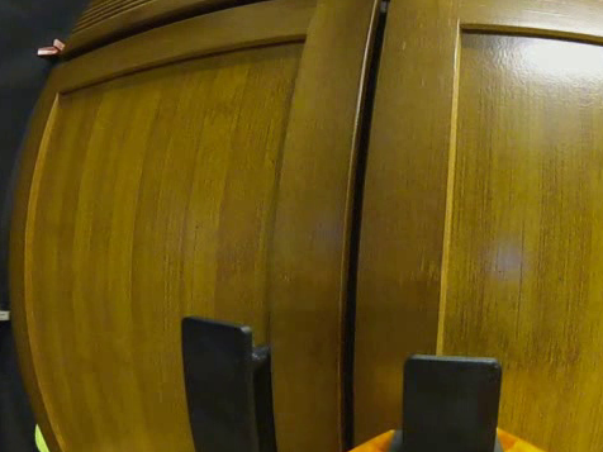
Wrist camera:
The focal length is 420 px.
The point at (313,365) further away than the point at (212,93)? no
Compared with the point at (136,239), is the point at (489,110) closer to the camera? yes
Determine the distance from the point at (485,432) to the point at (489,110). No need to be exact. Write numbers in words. thirteen centimetres
